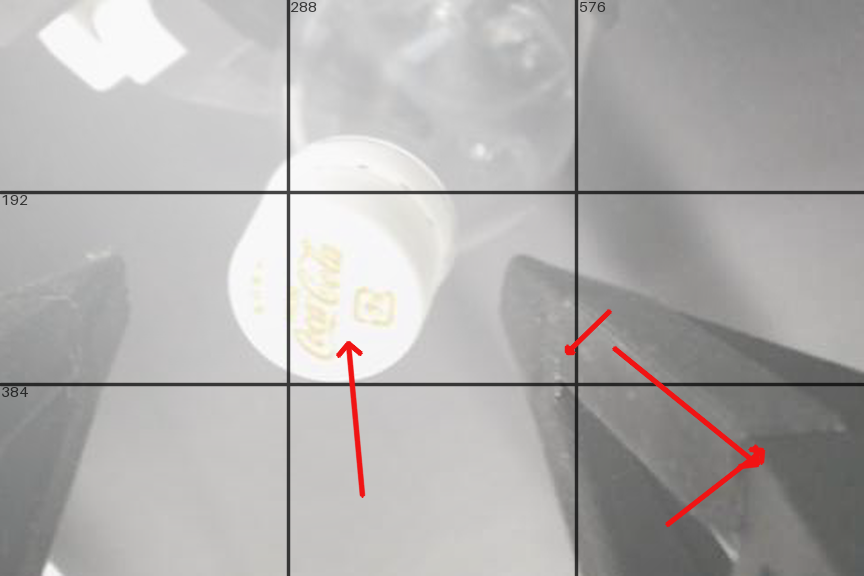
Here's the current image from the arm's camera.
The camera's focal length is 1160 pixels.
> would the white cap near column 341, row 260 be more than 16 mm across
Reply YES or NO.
YES
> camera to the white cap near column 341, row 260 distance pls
174 mm
